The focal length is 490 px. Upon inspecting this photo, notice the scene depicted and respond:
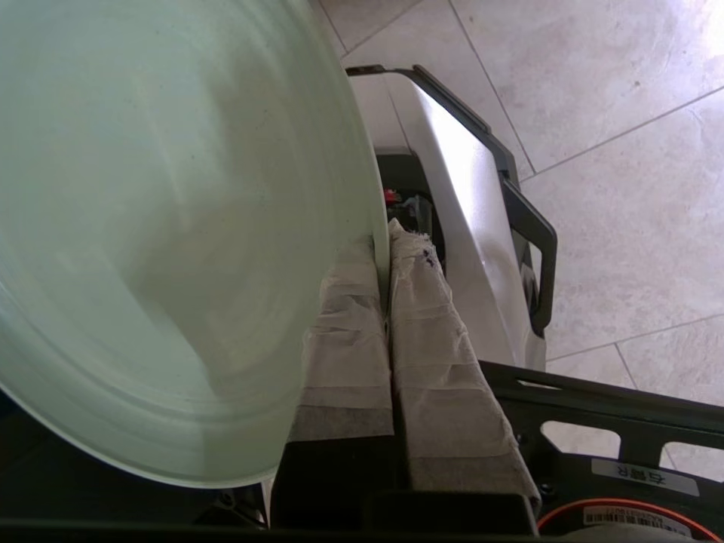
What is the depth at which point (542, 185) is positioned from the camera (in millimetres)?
806

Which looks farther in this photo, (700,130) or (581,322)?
(581,322)

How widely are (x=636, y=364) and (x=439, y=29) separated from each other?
661mm

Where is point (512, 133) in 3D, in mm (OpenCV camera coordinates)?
(241, -222, 792)

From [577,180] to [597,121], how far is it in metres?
0.092

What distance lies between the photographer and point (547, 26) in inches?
28.07

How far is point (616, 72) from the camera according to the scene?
70.7cm

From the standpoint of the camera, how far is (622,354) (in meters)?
0.872

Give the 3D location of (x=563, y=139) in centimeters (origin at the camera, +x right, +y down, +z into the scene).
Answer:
(31.2, -20.5, 76.7)

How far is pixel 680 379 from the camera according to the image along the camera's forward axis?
2.799 feet

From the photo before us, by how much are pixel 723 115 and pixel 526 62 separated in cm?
27.6

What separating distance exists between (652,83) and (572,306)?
14.62 inches

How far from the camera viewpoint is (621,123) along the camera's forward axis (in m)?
0.731

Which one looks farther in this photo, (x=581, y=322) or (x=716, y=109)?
(x=581, y=322)

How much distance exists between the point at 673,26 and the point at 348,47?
0.476 m

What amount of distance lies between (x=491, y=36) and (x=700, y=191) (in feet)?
1.261

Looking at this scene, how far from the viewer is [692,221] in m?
0.750

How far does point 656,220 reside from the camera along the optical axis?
0.767 meters

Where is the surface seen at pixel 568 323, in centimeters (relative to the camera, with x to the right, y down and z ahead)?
(36.9, 9.4, 88.5)

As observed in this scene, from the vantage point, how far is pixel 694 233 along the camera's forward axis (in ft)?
2.479

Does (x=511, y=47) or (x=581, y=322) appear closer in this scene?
(x=511, y=47)
